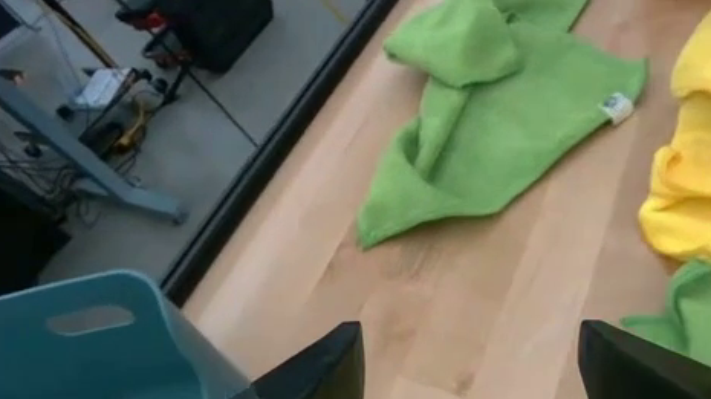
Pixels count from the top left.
> Should the camera pan left to bring the green towel at [520, 83] to the centre of the shot?
No.
> For the slowest grab of the green towel at [520, 83], should the gripper parked at the left or right edge of the picture be used?
Left.
